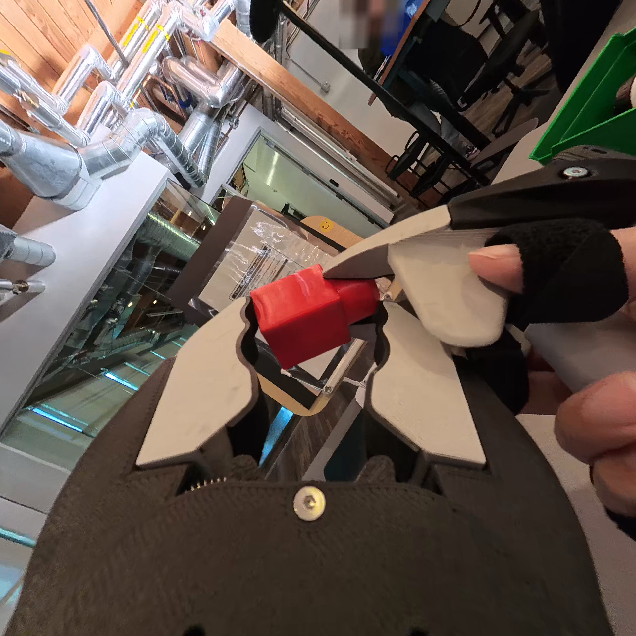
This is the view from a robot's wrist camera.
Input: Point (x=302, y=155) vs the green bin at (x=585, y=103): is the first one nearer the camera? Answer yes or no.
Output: No.
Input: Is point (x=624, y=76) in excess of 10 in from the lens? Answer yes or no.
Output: Yes.
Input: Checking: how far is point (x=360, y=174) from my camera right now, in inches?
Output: 179.4 in.
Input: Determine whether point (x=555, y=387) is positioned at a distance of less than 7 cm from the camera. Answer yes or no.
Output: No.
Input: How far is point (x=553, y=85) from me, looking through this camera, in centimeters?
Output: 202.2 cm.
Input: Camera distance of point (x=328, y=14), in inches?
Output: 172.1 in.
